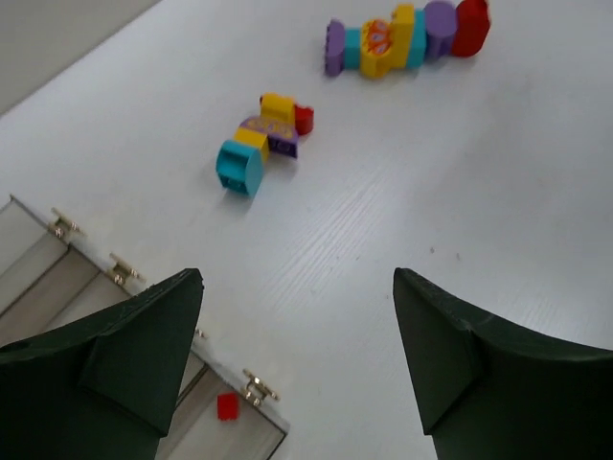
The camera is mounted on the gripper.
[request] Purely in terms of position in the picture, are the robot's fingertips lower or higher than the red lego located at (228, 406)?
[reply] higher
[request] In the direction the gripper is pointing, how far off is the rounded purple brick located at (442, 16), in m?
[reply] ~0.410 metres
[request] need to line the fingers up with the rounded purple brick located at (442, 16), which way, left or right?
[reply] right
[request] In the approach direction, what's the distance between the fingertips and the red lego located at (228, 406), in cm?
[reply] ~0.7 centimetres
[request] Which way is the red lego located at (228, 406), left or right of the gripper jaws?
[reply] left
